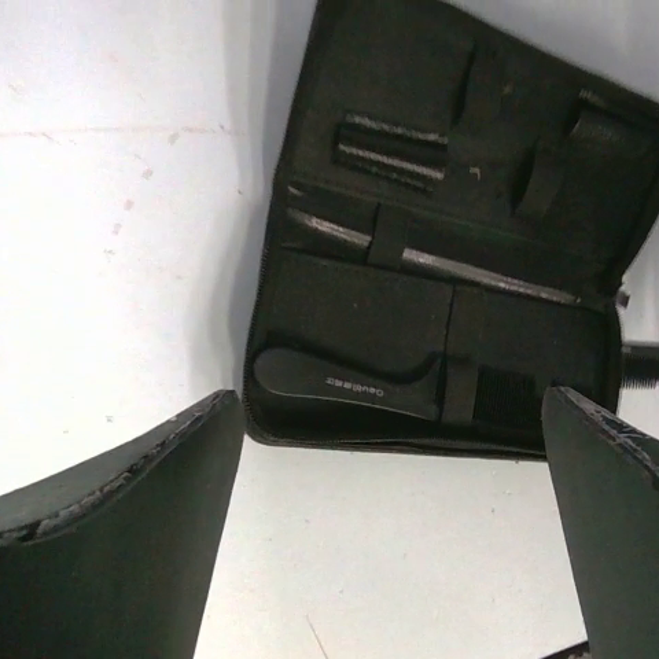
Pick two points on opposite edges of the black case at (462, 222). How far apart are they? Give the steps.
Physical size ≈ 20.7 cm
Endpoints: (406, 451), (509, 36)
Size in pixels = sqrt((509 - 406)^2 + (451 - 36)^2) = 428 px
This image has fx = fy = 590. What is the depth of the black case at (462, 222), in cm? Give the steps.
Distance from the camera = focal length * physical size / size in pixels = 590 * 20.7 / 428 = 28.5 cm
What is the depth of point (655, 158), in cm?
33.0
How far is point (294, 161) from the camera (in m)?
0.26
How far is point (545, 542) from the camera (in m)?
0.36
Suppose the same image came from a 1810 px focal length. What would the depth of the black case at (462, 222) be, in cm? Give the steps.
Distance from the camera = focal length * physical size / size in pixels = 1810 * 20.7 / 428 = 87.5 cm
